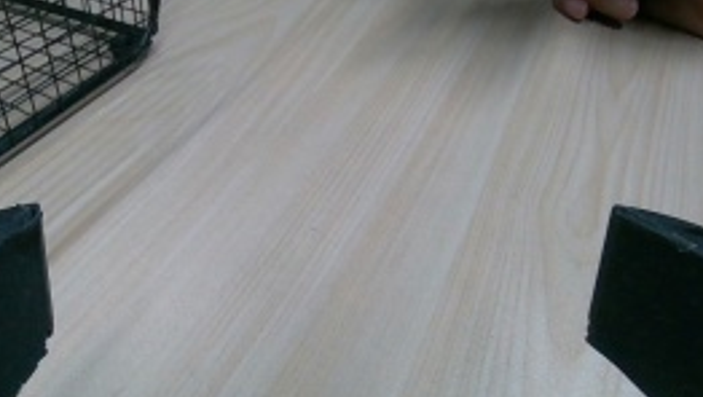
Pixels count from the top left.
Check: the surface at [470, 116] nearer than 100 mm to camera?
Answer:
No.
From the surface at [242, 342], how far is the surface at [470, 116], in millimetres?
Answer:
145 mm.
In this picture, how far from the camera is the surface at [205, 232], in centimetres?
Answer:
19.1 cm.
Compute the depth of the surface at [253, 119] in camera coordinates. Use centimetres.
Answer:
24.1 cm.
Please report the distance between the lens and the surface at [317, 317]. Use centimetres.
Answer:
17.1 cm.
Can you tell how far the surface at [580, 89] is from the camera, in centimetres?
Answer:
28.0 cm.
